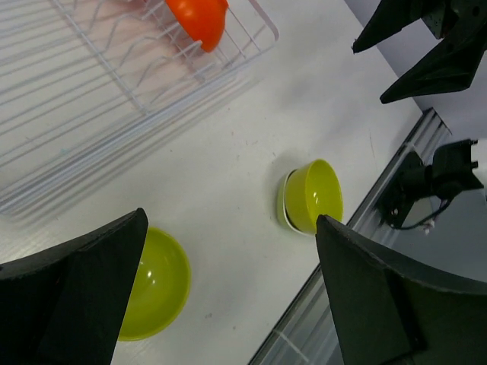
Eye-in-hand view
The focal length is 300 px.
(1) In screen terms, is the rack at (x=102, y=76) up or down from the orange bowl at (x=202, y=17)?
Solution: Down.
(2) In terms of the image's left and right, which way does the rack at (x=102, y=76) go to reach the orange bowl at (x=202, y=17)?
Solution: Right.
(3) Is the gripper on the left-hand side of the lime bowl at (x=161, y=285)? Reply YES or NO.
Solution: NO.
(4) If the orange bowl at (x=202, y=17) were slid to the lime bowl at (x=161, y=285), which way would it move in the image, down or up?
Solution: Down.
